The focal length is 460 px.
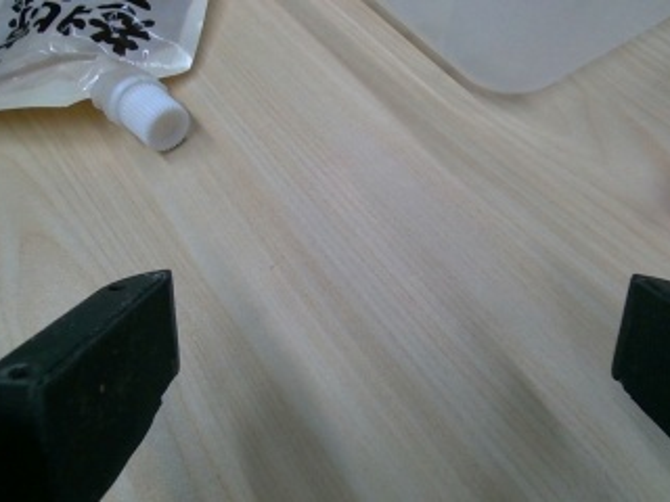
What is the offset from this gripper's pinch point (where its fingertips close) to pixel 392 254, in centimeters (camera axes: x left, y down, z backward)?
(-0.5, -0.6, -2.3)

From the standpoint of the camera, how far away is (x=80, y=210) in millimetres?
145

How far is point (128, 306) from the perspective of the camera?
0.07 meters

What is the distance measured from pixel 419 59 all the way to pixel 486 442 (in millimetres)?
139

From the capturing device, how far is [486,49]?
0.17 m

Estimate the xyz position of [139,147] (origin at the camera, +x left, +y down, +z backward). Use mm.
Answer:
(67, -36, -158)

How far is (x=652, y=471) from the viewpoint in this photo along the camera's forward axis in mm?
105

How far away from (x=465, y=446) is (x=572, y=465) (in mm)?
25

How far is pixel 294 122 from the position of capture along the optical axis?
162 millimetres

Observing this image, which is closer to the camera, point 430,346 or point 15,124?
point 430,346

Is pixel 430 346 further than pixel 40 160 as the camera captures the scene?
No

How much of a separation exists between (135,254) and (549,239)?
0.12 metres

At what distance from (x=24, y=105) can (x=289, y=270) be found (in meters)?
0.10

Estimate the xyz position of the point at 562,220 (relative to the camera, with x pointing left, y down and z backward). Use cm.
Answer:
(-7.1, -1.0, -14.0)

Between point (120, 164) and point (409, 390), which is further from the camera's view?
point (120, 164)

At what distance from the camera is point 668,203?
0.465 feet

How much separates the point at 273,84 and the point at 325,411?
0.392ft

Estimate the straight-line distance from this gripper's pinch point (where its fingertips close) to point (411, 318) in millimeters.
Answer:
20

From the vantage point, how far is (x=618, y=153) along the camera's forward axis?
0.500ft

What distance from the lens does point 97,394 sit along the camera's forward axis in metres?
0.06

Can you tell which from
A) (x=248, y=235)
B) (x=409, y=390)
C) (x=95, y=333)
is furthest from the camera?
(x=248, y=235)

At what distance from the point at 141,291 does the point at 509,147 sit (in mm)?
128

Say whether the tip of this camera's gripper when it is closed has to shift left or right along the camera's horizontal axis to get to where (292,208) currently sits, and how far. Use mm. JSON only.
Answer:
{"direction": "left", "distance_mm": 26}

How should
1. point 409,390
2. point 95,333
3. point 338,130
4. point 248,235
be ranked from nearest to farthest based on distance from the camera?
1. point 95,333
2. point 409,390
3. point 248,235
4. point 338,130

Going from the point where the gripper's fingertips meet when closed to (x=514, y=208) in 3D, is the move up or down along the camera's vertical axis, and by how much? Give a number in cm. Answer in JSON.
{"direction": "up", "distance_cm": 2.0}

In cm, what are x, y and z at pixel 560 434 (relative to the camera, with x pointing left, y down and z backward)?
(-5.6, 4.5, -11.0)

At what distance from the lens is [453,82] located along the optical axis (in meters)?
0.17
